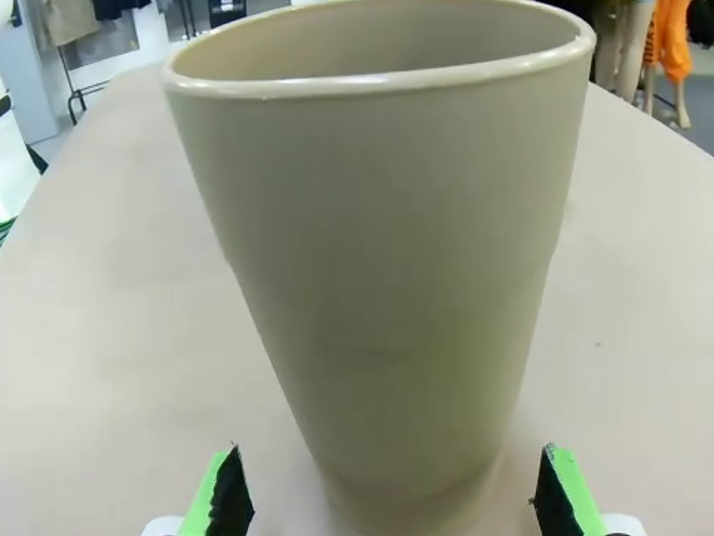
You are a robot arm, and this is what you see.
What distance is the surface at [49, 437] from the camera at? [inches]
about 8.8 inches
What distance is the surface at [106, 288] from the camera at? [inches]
about 12.5 inches
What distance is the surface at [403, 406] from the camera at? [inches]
about 4.7 inches
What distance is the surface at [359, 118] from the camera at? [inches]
about 3.0 inches
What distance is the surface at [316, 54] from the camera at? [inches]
about 5.5 inches
